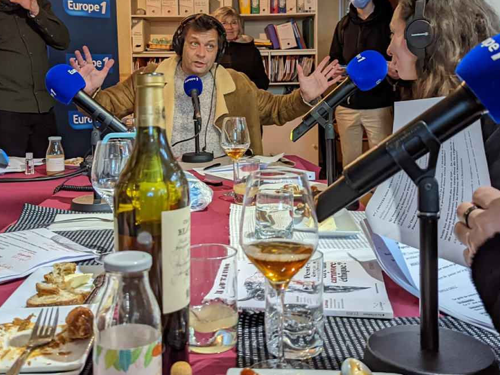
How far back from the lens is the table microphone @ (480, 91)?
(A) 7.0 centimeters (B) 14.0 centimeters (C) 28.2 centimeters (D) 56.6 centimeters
(D)
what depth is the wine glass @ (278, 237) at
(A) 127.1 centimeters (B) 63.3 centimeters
(B)
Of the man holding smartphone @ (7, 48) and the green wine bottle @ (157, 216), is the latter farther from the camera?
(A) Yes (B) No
(B)
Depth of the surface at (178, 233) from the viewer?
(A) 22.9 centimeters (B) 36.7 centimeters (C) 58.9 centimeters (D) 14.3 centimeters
(C)
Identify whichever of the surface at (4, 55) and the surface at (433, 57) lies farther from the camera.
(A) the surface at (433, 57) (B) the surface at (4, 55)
(B)
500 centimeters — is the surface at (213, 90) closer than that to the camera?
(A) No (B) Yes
(B)
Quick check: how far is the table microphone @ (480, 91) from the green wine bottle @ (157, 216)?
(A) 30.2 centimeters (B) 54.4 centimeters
(A)
